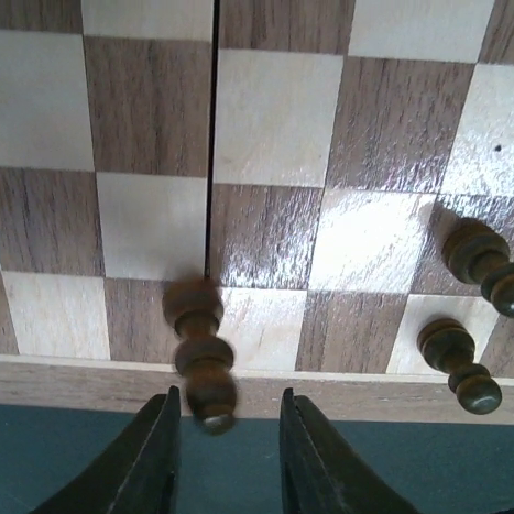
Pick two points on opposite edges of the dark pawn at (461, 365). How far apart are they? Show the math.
Physical size ≈ 2.8 cm
Edge pixels: (429, 325), (495, 408)
Size in pixels = sqrt((495 - 429)^2 + (408 - 325)^2) = 106 px
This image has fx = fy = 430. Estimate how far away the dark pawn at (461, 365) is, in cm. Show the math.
Distance = focal length * physical size / size in pixels = 430 * 2.8 / 106 = 11.4 cm
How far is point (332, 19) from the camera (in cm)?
9.2
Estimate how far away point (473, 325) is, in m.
0.13
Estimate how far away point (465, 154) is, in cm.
10.6
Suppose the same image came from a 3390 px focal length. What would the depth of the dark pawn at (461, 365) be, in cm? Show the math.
Distance = focal length * physical size / size in pixels = 3390 * 2.8 / 106 = 89.5 cm
